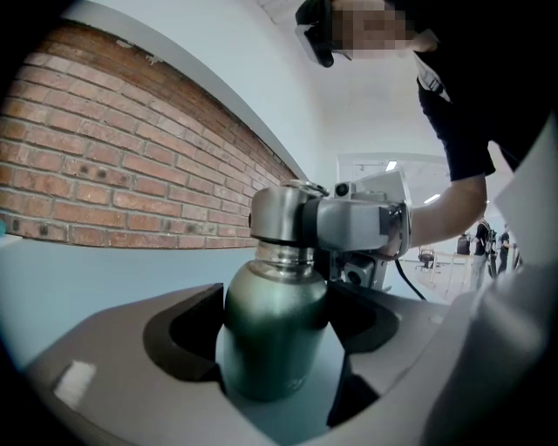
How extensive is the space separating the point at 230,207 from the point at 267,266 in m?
0.58

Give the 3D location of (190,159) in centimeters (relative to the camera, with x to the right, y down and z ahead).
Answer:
(-32.6, -23.6, 42.0)

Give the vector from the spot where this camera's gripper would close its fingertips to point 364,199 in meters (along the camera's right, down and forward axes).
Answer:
(0.089, -0.079, 0.022)

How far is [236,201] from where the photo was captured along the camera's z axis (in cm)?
64.7

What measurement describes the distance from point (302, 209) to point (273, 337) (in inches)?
3.49

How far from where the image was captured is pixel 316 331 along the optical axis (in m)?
0.09

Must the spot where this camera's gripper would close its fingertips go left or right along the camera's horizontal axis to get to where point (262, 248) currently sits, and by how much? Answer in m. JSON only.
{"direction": "left", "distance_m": 0.018}

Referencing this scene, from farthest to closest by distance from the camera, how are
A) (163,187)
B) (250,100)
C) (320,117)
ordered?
(320,117)
(250,100)
(163,187)

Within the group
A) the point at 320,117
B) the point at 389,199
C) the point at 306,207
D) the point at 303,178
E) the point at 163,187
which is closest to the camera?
the point at 306,207

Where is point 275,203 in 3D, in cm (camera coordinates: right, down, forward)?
(-0.1, -1.0, 6.7)

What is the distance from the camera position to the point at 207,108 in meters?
0.42

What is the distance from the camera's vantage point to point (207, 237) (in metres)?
0.52

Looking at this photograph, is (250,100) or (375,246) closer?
(375,246)

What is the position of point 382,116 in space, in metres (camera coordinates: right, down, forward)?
(1.564, -1.591, 1.346)

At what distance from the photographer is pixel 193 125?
396mm

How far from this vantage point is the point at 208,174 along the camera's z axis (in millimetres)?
499

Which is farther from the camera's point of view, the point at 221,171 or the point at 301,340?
the point at 221,171

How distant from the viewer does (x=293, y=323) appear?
78 millimetres

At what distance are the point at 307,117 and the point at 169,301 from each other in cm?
153.9

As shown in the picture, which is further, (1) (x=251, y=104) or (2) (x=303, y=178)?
(2) (x=303, y=178)

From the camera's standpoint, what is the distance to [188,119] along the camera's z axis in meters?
0.38

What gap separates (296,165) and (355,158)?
4.364 ft

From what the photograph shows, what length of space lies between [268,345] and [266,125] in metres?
0.77

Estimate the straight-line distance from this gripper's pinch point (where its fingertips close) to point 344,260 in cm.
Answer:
7.6

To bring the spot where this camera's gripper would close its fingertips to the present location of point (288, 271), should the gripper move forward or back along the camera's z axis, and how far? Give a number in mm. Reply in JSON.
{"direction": "back", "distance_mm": 21}

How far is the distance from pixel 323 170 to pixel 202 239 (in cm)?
174.7

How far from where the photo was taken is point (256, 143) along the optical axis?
0.73m
